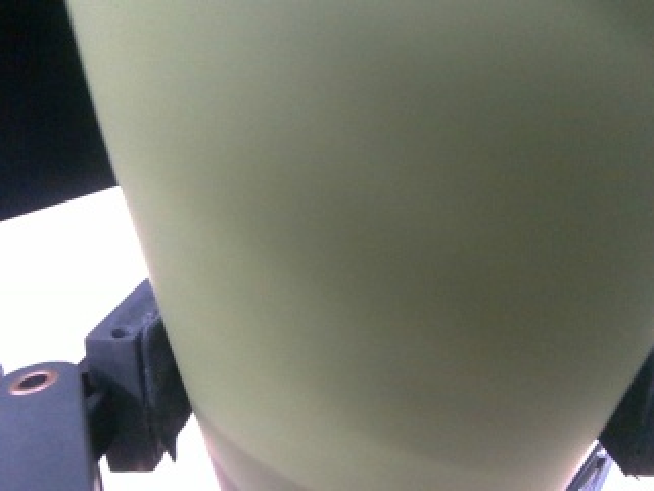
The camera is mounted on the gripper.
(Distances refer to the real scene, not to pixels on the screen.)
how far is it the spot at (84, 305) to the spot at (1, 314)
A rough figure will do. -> About 6 centimetres
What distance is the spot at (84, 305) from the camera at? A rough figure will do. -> About 36 centimetres
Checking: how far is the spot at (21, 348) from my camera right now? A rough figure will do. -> About 33 centimetres
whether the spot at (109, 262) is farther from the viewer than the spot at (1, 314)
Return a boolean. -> True
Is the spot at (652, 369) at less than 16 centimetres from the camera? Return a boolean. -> True
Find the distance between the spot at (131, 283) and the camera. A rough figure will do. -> About 39 centimetres
